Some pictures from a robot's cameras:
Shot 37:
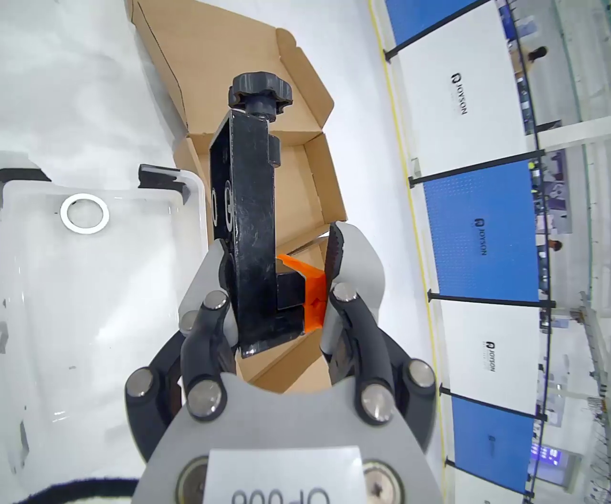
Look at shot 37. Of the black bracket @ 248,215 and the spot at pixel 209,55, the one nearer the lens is the black bracket @ 248,215.
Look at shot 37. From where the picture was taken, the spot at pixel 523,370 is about 7.7 feet away.
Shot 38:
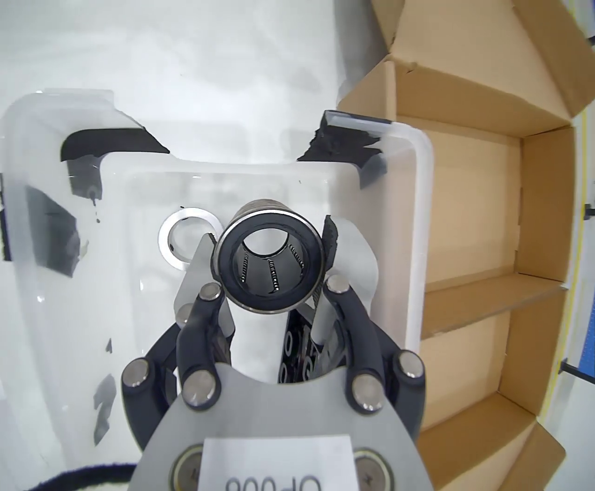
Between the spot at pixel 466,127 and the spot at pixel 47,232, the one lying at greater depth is the spot at pixel 466,127.
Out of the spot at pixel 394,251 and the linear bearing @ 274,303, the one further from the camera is the spot at pixel 394,251.
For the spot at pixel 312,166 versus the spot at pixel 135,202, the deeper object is the spot at pixel 312,166.
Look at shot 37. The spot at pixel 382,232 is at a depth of 6.7 feet.
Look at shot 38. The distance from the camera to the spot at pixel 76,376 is 0.4 feet.
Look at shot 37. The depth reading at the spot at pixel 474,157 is 7.2 feet.
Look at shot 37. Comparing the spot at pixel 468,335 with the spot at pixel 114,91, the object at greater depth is the spot at pixel 468,335.
